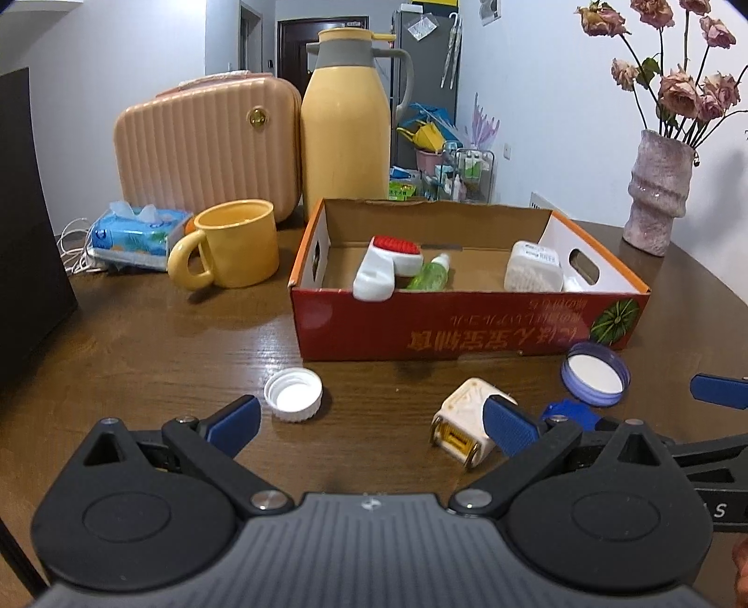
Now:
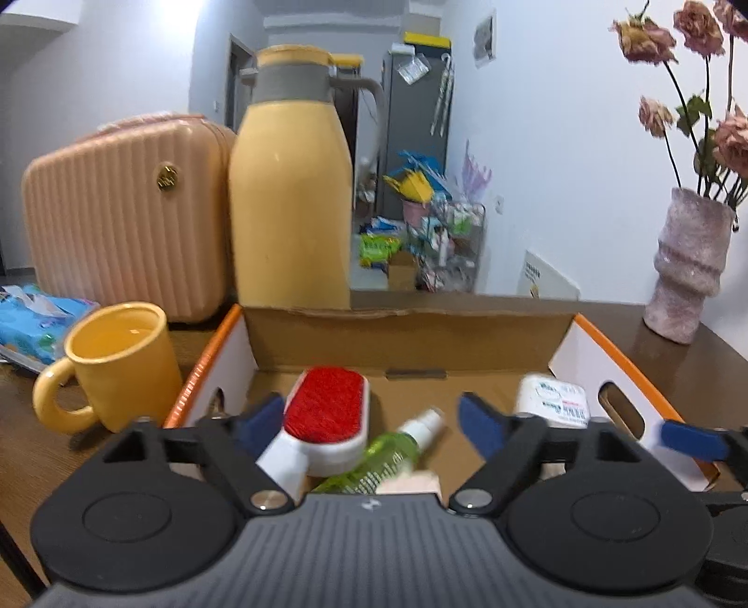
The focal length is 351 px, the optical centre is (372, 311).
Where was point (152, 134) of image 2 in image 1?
[244, 87]
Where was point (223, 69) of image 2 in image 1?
[235, 29]
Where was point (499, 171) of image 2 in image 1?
[506, 121]
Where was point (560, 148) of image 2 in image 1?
[560, 101]
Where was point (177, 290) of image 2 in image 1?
[261, 199]
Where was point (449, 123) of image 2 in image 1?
[458, 77]
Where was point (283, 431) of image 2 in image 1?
[370, 248]
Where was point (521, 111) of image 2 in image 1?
[525, 67]
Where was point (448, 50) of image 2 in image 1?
[455, 9]
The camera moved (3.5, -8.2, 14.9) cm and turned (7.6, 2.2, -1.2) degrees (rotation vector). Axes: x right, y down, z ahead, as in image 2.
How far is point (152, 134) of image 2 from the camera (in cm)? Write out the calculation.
Match in image 1: (244, 87)
Lens distortion: too large to triangulate
Estimated depth ≈ 26.7 cm
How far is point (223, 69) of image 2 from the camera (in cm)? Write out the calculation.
Match in image 1: (235, 29)
Lens distortion: too large to triangulate
Estimated depth ≈ 239.5 cm
